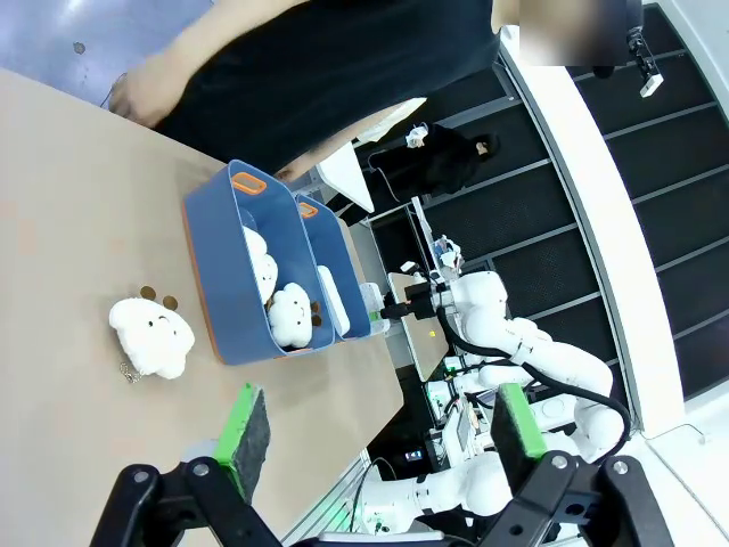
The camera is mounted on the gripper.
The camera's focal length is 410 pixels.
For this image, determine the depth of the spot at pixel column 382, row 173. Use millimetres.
3328 millimetres.
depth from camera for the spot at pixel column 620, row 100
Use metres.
3.889 metres.
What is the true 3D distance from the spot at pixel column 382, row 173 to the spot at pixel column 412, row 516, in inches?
109.7 inches.
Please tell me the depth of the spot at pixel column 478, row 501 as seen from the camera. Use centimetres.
89.4 centimetres.
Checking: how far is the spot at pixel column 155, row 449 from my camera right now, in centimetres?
36.2 centimetres.
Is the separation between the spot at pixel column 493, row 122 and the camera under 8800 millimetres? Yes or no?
Yes.
